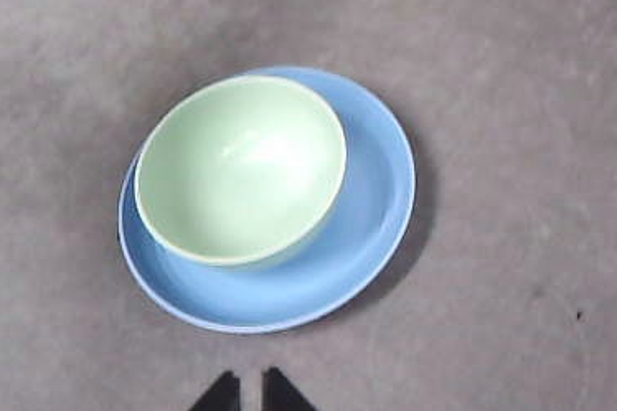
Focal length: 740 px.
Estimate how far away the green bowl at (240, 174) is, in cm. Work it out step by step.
Physical size ≈ 13.3 cm
Edge pixels: (136, 170), (343, 170)
Size in pixels = 343 − 136 = 207 px
Depth = focal length × physical size / size in pixels = 740 × 13.3 / 207 = 47.5 cm
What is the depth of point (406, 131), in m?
0.513
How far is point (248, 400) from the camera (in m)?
0.448
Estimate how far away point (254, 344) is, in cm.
46.5
